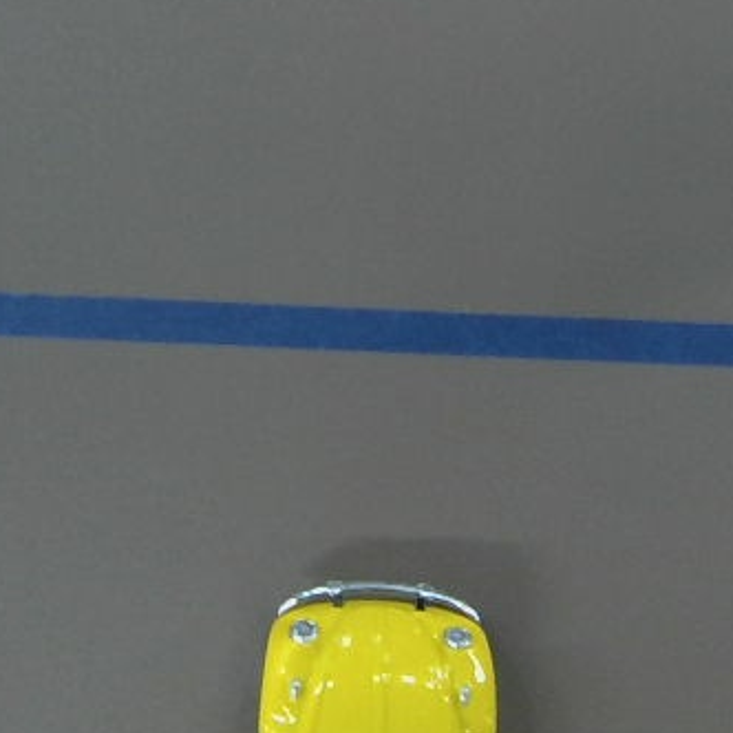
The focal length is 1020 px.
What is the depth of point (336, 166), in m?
0.252
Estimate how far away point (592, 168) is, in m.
0.255
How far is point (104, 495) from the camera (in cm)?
23.5
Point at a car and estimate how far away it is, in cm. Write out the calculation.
Pixel: (372, 661)
Edge pixels: (266, 663), (493, 663)
Size in the image = 493 - 266 = 227 px
Physical size ≈ 4.7 cm
Depth = focal length × physical size / size in the image = 1020 × 4.7 / 227 = 21.1 cm
